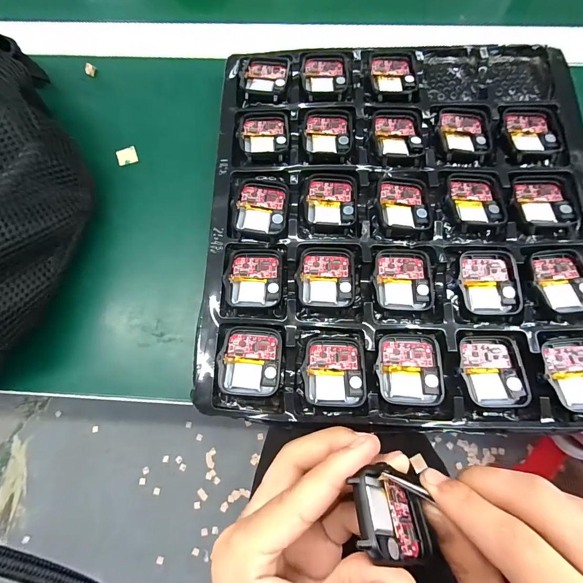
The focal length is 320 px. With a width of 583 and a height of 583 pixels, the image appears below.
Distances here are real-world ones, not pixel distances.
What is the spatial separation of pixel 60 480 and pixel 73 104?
3.075ft

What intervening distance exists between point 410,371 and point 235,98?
24.0 cm

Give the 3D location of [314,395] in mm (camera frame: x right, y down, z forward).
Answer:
(14, 63, 196)

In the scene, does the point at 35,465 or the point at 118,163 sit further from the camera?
the point at 35,465

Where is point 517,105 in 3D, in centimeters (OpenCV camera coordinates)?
(17.0, -14.0, 24.4)

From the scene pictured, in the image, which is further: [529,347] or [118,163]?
[118,163]

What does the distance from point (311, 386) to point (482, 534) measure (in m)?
0.103

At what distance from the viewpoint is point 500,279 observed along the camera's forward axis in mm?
210

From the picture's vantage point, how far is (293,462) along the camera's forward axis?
0.176m

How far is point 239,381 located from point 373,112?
0.712ft

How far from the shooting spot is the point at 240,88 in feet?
0.845

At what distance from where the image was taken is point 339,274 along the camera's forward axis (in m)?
0.218

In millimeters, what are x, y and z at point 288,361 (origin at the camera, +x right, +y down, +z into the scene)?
(-2, 45, 210)

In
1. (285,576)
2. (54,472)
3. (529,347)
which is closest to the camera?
(285,576)

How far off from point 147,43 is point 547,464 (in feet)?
3.747

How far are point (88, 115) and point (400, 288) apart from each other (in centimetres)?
30.3

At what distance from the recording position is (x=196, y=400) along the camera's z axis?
196mm

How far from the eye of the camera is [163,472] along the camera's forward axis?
849 millimetres

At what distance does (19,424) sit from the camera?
0.874m

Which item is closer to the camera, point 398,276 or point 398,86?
point 398,276

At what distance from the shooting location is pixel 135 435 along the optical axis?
870 mm

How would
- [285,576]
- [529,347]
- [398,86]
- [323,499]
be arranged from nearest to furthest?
[323,499] → [285,576] → [529,347] → [398,86]

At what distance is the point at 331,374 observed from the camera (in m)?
0.202
